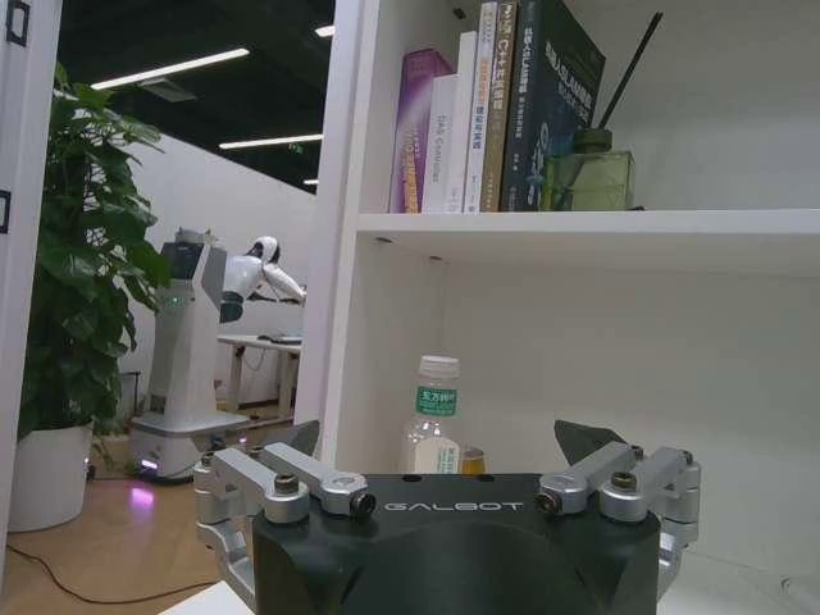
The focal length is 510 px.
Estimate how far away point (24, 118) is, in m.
1.46
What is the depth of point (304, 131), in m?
6.95
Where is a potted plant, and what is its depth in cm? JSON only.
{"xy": [95, 255], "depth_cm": 194.9}
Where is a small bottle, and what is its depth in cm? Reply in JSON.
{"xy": [587, 180], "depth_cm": 54.0}
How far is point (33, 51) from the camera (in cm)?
146.8
